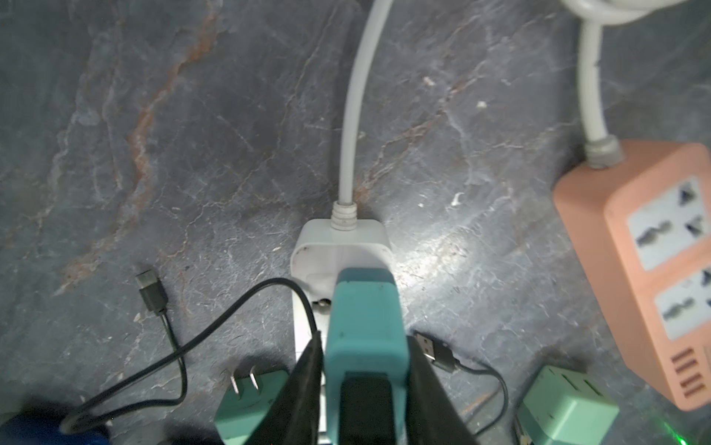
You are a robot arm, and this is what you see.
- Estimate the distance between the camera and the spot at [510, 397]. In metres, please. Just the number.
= 0.183
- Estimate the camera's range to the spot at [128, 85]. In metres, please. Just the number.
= 0.116
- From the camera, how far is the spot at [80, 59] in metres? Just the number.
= 0.112
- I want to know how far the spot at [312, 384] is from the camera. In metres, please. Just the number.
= 0.077
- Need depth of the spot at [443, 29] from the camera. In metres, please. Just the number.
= 0.116
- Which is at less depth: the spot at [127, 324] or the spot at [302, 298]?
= spot at [302, 298]
